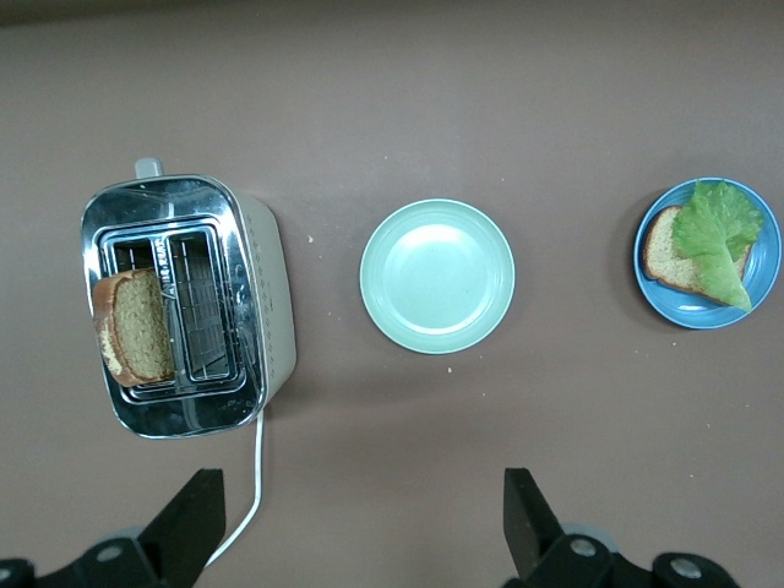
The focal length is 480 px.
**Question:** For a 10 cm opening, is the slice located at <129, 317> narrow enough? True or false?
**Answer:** true

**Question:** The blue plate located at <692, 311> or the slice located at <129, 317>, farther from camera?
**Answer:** the blue plate

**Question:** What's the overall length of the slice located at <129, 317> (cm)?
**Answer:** 10.2 cm

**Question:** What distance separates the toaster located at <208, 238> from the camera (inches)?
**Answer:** 17.2 in

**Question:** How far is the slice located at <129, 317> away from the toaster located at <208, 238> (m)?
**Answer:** 0.098 m

